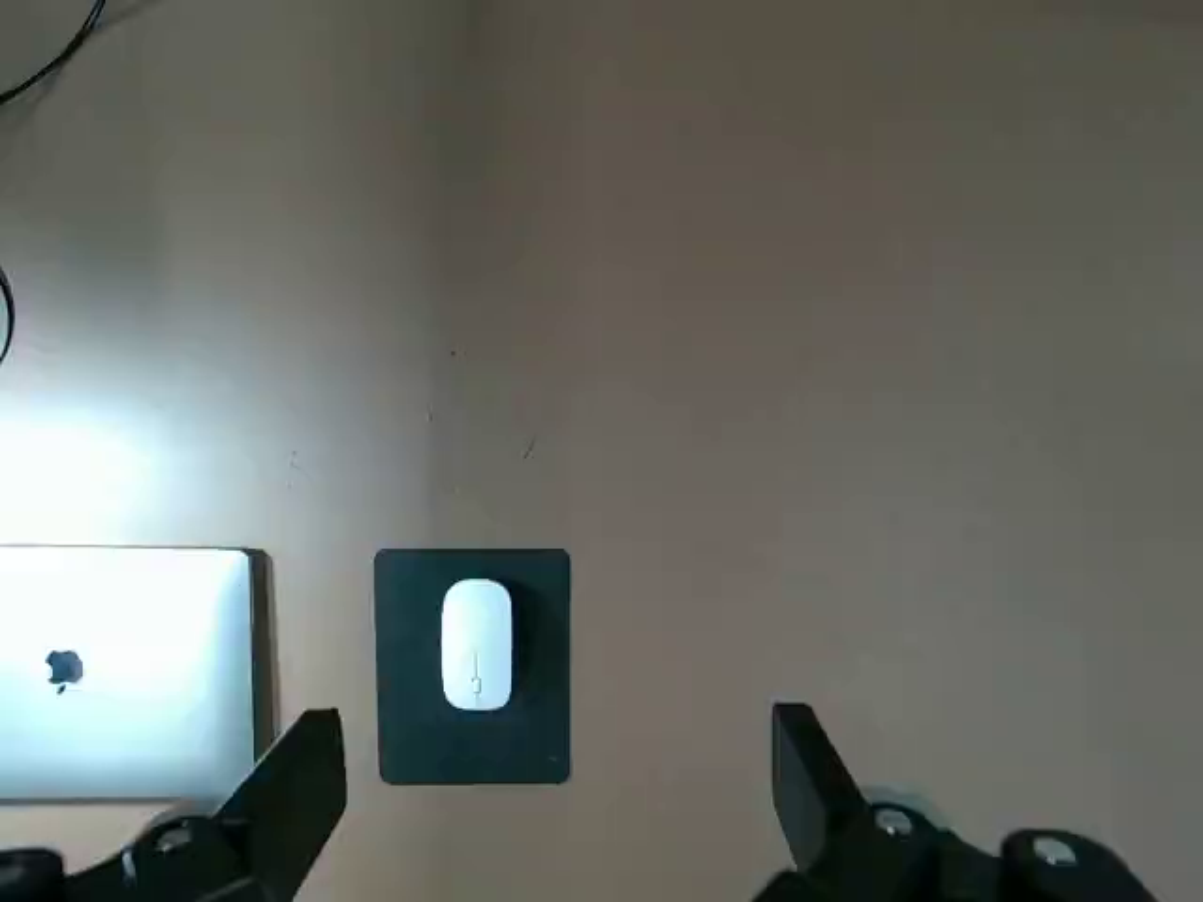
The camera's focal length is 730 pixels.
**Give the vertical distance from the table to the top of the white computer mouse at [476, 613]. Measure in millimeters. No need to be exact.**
Measured up from the table, the highest point of the white computer mouse at [476, 613] is at 27 millimetres.

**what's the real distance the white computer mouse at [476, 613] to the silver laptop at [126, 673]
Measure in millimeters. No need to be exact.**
The distance separating the white computer mouse at [476, 613] and the silver laptop at [126, 673] is roughly 303 millimetres.

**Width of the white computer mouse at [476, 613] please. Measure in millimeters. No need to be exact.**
The span of the white computer mouse at [476, 613] from edge to edge is 56 millimetres.

